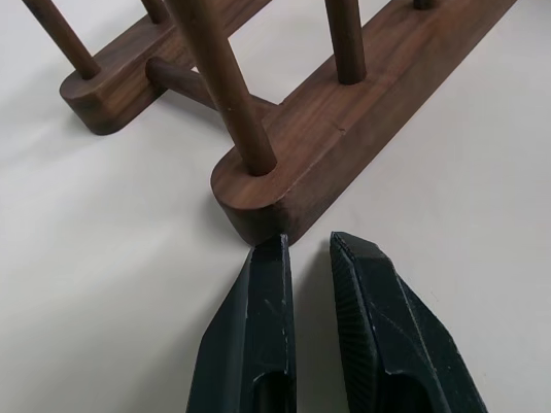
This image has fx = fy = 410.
1. how far past the surface at (271,107) is the surface at (59,15), depth-wise
No need to be exact.
around 3 cm
2. Which is nearer to the camera, would you say: the surface at (260,300) or the surface at (127,140)?
the surface at (260,300)
3. Which object has the greater depth, the surface at (295,274) or the surface at (184,137)?
the surface at (184,137)
4. Find the distance between the surface at (273,306) and the camera. No need to be exact.
around 7 cm
5. How distant is the surface at (260,300) from the surface at (184,137)? No need to be exact.
around 9 cm
6. How far apart, point to point, are the surface at (59,15) and the surface at (271,107)? No need to be exact.
around 10 cm
